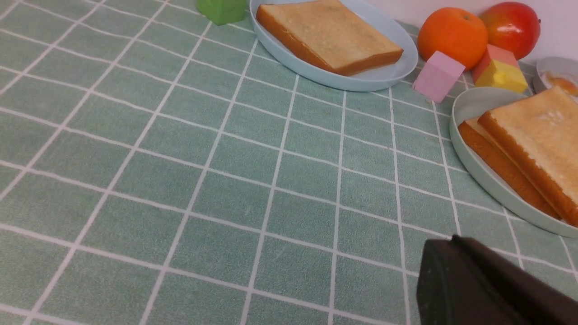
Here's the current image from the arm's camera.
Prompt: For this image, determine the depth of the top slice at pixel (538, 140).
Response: approximately 363mm

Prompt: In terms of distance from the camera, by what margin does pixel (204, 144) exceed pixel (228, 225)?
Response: approximately 48mm

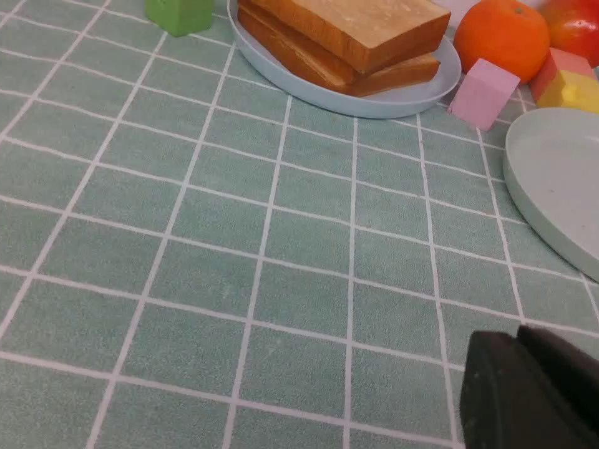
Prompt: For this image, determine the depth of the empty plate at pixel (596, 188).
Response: approximately 414mm

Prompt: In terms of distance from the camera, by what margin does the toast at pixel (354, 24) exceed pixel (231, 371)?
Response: approximately 141mm

